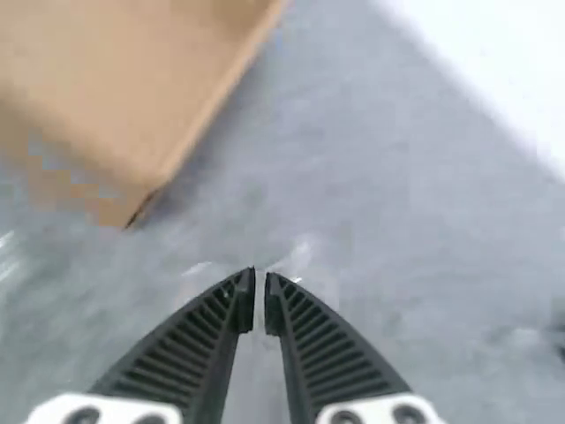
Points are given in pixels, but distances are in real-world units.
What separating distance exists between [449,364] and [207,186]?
19.8cm

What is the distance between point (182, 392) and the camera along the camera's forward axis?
0.081 meters

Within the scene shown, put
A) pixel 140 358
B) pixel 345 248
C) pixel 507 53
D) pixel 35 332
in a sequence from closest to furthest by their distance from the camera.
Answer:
pixel 140 358
pixel 35 332
pixel 345 248
pixel 507 53

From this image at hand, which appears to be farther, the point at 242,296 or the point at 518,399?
the point at 518,399

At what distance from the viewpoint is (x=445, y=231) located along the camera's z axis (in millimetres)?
324

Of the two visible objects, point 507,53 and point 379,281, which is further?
point 507,53

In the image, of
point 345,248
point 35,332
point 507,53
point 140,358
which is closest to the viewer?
point 140,358

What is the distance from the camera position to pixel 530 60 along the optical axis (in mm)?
413

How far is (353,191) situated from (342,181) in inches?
0.42

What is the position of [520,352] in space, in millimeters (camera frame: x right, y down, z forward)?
(181, 109, 313)

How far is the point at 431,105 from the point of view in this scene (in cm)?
39.1

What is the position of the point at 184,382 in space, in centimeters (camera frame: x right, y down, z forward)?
(-2.2, 3.6, 8.4)

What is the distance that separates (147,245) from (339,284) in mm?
116

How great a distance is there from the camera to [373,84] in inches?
13.88

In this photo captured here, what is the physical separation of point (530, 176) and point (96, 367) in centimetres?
45.9

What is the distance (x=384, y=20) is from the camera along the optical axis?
1.328 feet

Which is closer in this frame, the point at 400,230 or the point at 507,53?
the point at 400,230

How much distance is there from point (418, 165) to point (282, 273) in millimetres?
177

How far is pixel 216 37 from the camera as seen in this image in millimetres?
282

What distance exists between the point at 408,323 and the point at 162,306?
0.526ft

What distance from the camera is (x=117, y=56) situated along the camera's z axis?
0.241m

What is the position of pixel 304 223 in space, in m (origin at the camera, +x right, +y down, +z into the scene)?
(0.009, 0.006, 0.251)

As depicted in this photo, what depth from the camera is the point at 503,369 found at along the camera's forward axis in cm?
29.5
